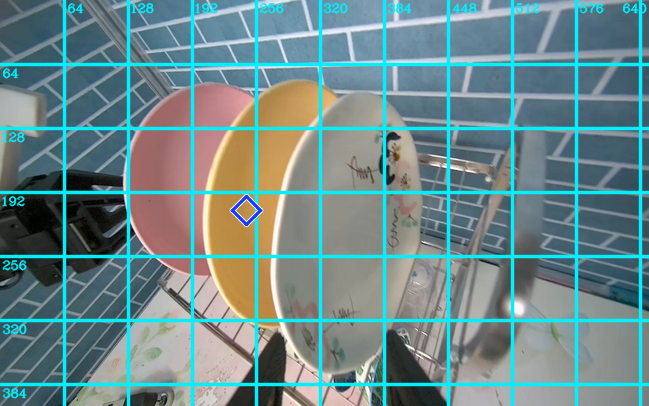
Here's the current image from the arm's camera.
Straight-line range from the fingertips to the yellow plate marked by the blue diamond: 9.8 cm.
